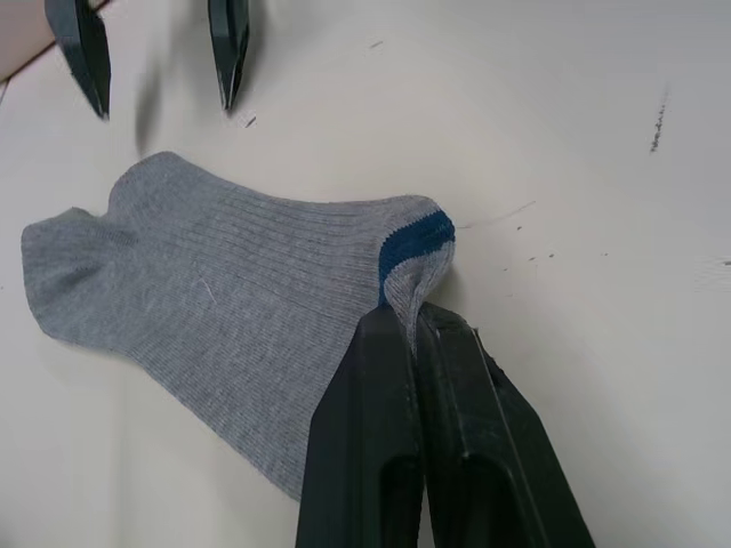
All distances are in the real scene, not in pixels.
The spot at pixel 181,120 lies at a distance from the spot at pixel 223,18 of about 62 millimetres.
The vector from the spot at pixel 121,430 to the spot at pixel 189,122 has a length of 158 millimetres.
In the comparison between the spot at pixel 225,220 and the spot at pixel 223,18, the closer to the camera is the spot at pixel 225,220.
Measured from the camera, the spot at pixel 189,122 is 236 millimetres away.
Measured from the camera, the farther of the spot at pixel 308,454 and the spot at pixel 121,430 is the spot at pixel 121,430.
The estimated distance from the spot at pixel 308,454 to the spot at pixel 225,220 is 108 millimetres.
